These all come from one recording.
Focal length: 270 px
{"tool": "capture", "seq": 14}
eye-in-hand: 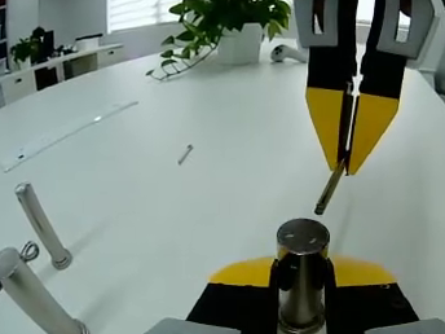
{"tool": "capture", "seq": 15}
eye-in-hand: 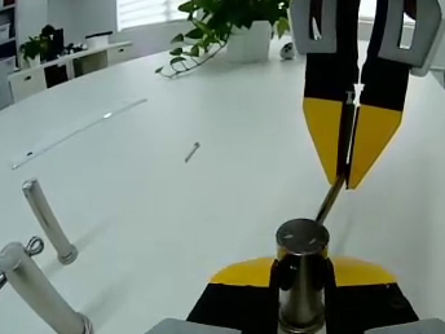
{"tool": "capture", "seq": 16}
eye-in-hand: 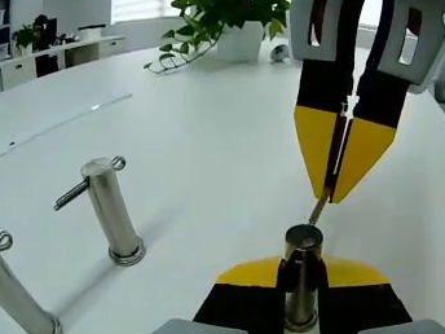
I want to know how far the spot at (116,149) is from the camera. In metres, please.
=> Approx. 0.300 meters.
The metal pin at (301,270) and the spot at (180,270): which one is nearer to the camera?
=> The metal pin at (301,270).
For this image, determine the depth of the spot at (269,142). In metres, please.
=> Approx. 0.305 meters.
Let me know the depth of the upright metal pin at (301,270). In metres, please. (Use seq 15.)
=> Approx. 0.091 meters.
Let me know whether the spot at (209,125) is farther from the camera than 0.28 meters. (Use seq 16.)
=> Yes.
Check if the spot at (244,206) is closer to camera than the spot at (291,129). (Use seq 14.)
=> Yes.
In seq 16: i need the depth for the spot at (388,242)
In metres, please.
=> Approx. 0.157 meters.
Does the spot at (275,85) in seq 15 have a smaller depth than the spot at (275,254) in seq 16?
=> No.
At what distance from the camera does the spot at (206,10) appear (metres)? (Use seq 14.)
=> Approx. 0.663 meters.
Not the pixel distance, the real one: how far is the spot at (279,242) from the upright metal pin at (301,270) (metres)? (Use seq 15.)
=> Approx. 0.013 meters.
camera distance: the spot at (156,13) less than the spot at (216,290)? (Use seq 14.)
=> No.
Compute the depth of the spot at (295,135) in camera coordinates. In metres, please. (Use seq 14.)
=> Approx. 0.320 meters.
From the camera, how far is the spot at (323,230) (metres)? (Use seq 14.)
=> Approx. 0.101 meters.
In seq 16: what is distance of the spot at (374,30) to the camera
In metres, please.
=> Approx. 1.736 meters.
